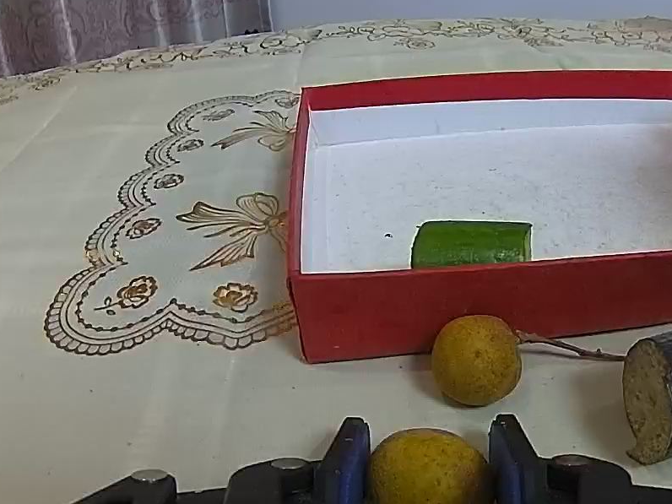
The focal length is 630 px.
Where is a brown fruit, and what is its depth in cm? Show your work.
Location: (477, 360)
Opposite edges: (430, 361), (522, 361)
Span in the image = 522 - 430 = 92 px
Real span: about 2.7 cm
Depth = focal length * real span / span in the image = 630 * 2.7 / 92 = 18.5 cm
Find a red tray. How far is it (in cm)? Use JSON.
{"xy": [519, 300], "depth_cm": 19.5}
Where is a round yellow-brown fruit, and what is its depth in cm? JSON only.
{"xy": [428, 484], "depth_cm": 13.2}
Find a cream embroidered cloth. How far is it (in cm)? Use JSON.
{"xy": [13, 271], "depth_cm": 25.2}
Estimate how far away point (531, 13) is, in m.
1.19
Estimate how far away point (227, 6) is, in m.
1.24
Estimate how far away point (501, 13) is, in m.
1.20
